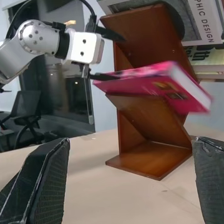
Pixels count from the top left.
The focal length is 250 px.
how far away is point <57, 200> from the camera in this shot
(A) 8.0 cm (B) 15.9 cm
A

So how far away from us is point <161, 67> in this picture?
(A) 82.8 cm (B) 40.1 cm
B

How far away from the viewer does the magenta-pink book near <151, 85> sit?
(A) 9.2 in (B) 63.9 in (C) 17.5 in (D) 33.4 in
C

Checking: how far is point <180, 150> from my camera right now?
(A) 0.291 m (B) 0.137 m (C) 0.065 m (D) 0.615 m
D

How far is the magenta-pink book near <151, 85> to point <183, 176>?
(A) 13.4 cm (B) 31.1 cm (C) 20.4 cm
C

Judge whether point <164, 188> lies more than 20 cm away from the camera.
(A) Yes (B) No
A

